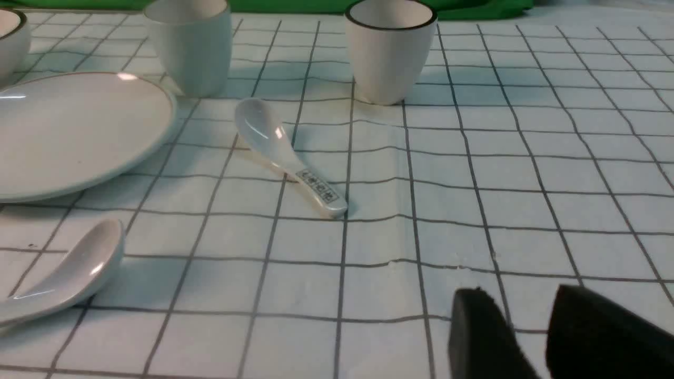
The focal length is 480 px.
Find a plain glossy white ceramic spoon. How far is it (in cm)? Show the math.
Pixel: (74, 274)
Edge pixels: (10, 327), (124, 235)
Span in the image = √((124 − 10)² + (327 − 235)²) = 146 px
Physical span ≈ 8.0 cm
Distance = focal length × physical span ÷ span in the image = 480 × 8.0 ÷ 146 = 26.3 cm
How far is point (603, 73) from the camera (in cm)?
49.9
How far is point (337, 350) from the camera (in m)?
0.259
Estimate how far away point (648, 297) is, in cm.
28.6
